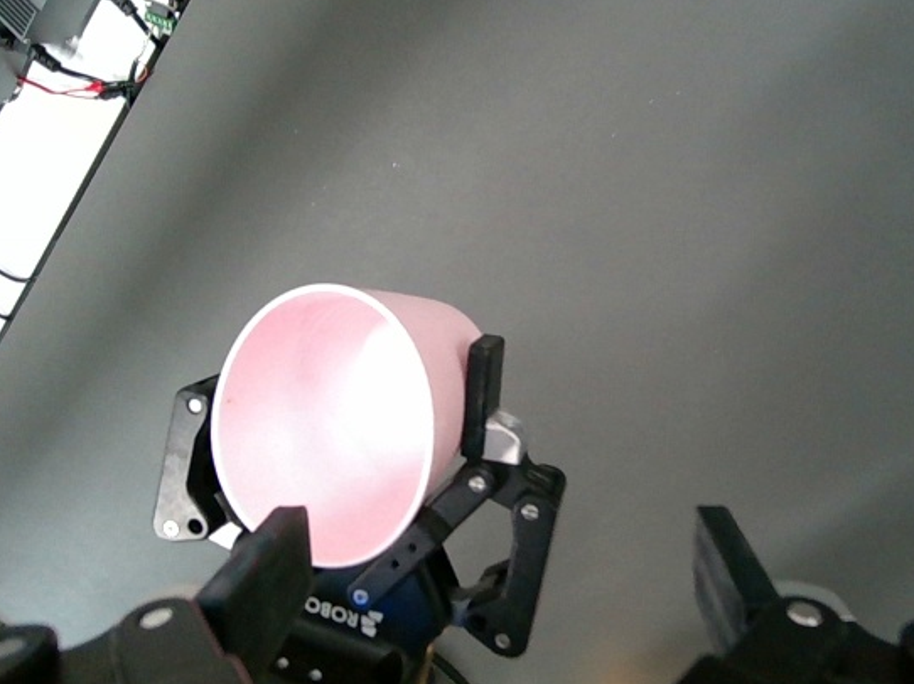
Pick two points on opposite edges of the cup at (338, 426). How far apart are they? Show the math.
Physical span ≈ 7.6 cm
Edge pixels: (215, 403), (457, 448)
Apparent span = sqrt((457 - 215)^2 + (448 - 403)^2) = 246 px
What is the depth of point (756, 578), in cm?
11.7
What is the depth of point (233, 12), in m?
0.600
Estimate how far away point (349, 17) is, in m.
0.578
